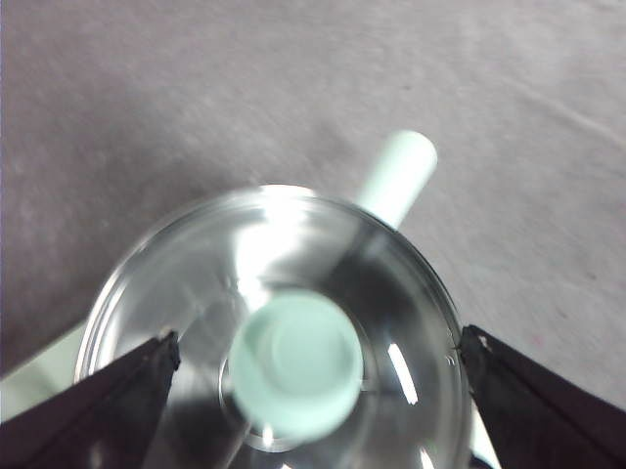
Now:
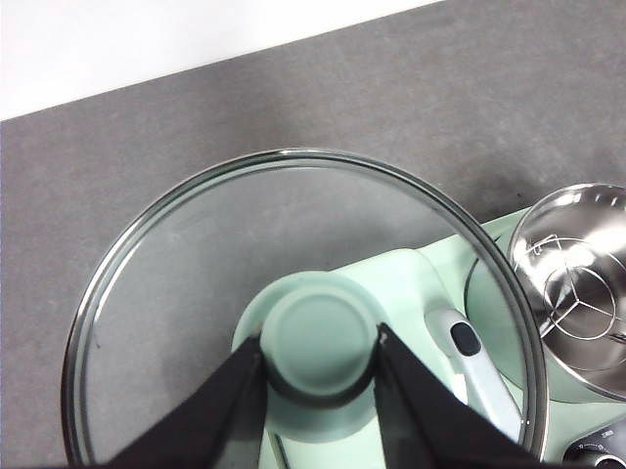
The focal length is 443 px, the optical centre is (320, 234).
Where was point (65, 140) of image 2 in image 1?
out of view
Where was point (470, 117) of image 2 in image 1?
[141, 115]
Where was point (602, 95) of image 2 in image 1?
[311, 53]
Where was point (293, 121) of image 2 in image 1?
out of view
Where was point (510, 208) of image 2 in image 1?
hidden
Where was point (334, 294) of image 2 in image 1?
moved
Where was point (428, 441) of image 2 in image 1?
on the gripper
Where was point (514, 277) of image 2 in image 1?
moved
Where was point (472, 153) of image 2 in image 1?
[151, 166]
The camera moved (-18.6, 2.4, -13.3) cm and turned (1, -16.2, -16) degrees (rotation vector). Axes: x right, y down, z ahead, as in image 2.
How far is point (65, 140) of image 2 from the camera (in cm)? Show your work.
Match in image 1: out of view, so can't triangulate
Depth by eye ≈ 50.2 cm
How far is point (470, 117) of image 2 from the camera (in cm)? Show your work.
Match in image 1: (141, 115)
Lens distortion: small
With the camera's turn undone = (141, 115) rotated by (-1, 16.2, 16) degrees = (309, 105)
Shift in x = 309 - 470 = -161 px
Pixels from centre = 309 - 320 = -11 px
Depth = (focal length * move right - pixels from centre * move ahead) / shift = (443 * (-18.6) - (-11) * (-13.3)) / (-161) = (-8239.8 - 146.3) / (-161) = -8386.1 / (-161) = 52.1 cm
